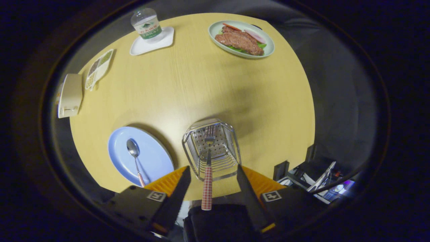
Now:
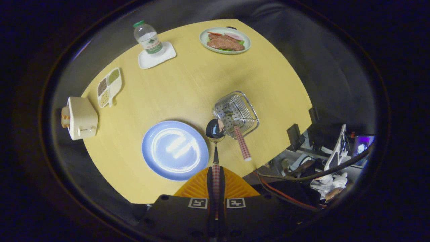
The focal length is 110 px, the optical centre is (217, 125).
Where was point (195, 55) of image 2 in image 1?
[195, 48]
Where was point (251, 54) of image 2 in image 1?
[269, 63]
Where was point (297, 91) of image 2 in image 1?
[305, 122]
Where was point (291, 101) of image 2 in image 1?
[293, 133]
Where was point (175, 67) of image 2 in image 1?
[165, 58]
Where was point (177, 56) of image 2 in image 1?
[172, 46]
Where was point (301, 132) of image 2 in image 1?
[289, 169]
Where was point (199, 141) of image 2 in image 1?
[162, 157]
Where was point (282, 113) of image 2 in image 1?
[276, 145]
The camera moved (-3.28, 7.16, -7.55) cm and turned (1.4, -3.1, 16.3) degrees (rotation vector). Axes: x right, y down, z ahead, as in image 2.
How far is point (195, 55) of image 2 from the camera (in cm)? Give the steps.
Same point in image 1: (195, 48)
Lens distortion: too large to triangulate
Depth by eye ≈ 30.5 cm
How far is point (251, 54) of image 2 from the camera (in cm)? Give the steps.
Same point in image 1: (269, 63)
Lens distortion: too large to triangulate
Depth by eye ≈ 32.9 cm
